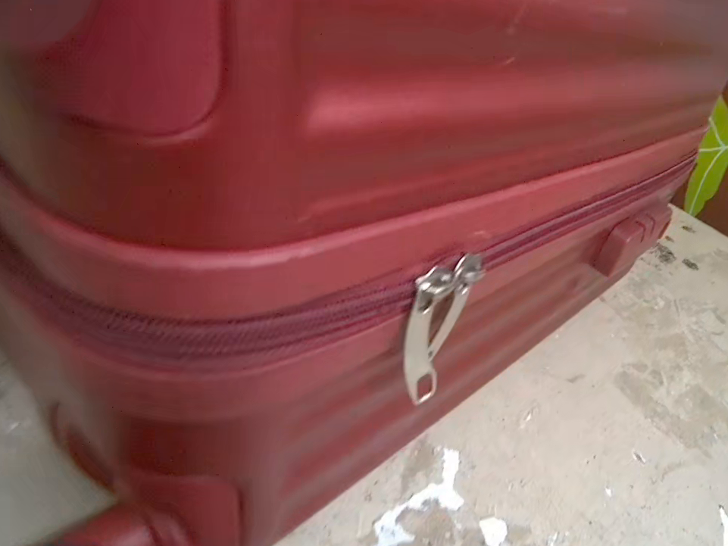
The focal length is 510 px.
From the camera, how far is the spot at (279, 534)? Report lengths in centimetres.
19.4 cm
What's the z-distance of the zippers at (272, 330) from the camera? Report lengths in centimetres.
13.2 cm
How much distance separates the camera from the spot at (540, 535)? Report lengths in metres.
0.227 m
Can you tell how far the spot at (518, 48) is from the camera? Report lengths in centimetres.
14.6 cm
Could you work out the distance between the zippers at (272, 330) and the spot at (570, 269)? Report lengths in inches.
7.7 in
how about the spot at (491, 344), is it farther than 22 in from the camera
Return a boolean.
false
